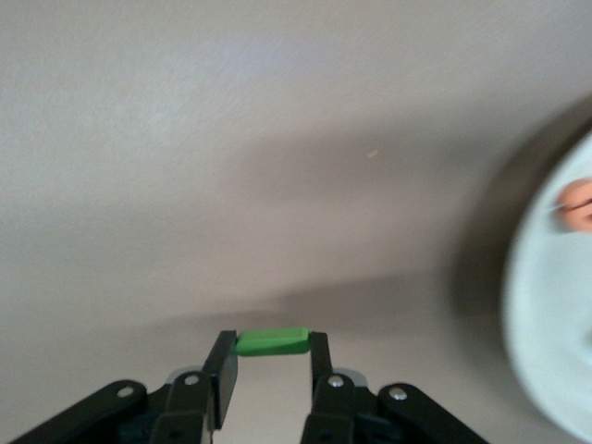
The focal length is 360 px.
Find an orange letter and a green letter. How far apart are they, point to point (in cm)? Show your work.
Orange letter: pixel (577, 203), depth ≈ 16.3 cm
Green letter: pixel (271, 342), depth ≈ 14.9 cm
Gap across the image ≈ 15.2 cm
Depth gap = 16.3 - 14.9 = 1.4 cm
Distance = √(gap across the image² + depth gap²) = √(15.2² + 1.4²) = 15.3 cm
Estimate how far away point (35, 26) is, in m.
0.161
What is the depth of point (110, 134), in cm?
17.3
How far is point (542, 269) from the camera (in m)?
0.177
